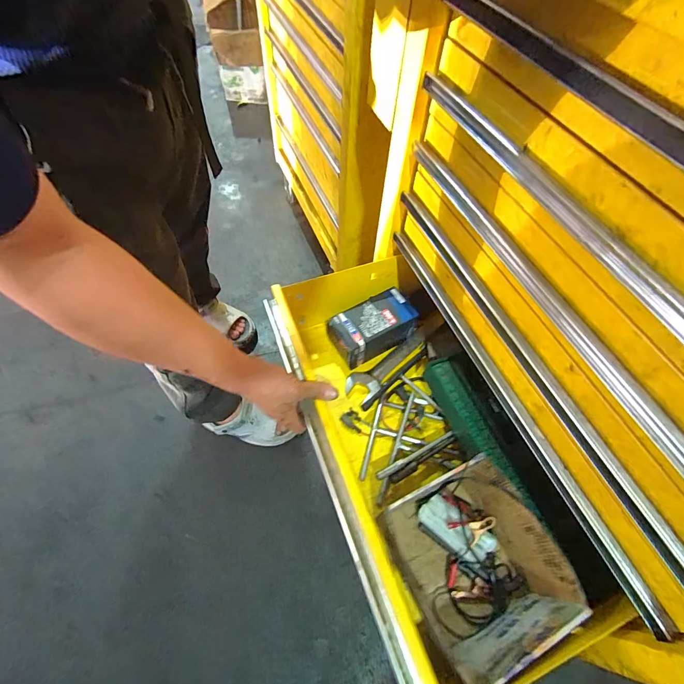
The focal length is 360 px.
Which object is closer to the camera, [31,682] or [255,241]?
[31,682]

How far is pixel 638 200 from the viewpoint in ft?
0.882

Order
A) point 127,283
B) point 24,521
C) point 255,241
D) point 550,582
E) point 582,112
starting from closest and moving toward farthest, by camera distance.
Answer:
point 582,112, point 127,283, point 550,582, point 24,521, point 255,241

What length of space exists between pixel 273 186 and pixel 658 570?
65.49 inches

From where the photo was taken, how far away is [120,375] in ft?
3.664

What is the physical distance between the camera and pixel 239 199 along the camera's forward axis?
154.4cm

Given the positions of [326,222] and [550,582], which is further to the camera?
[326,222]

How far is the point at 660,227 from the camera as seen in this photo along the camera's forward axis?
260 mm

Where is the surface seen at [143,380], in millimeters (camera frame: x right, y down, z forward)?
(-608, 116, 1107)

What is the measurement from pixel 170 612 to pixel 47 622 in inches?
9.60

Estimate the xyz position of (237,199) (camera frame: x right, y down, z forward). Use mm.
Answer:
(-447, -606, 1543)

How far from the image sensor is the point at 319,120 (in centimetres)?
90.6

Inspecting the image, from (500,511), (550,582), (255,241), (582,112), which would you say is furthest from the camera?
(255,241)

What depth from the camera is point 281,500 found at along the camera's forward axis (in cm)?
94.0

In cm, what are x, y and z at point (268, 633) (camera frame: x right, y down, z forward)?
(-15.9, 63.2, 78.7)

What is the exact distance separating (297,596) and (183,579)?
0.266 meters

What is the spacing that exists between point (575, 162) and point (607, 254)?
0.282 feet

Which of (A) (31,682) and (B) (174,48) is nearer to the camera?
(B) (174,48)

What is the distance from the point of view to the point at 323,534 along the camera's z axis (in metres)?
0.883

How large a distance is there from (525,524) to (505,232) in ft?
1.213

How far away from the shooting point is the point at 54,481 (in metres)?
0.946

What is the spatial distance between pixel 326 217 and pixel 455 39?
73.2 centimetres

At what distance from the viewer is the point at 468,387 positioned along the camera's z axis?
610 mm
